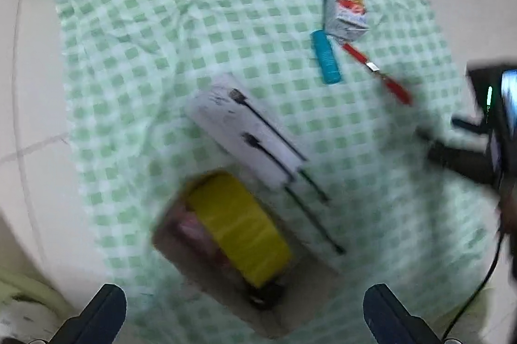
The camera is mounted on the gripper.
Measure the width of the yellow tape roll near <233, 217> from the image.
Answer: 4.1 cm
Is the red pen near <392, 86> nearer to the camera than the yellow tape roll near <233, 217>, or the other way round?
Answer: the yellow tape roll
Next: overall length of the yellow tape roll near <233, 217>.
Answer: 9.4 cm
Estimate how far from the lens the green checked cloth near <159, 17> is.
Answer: 26.8 cm
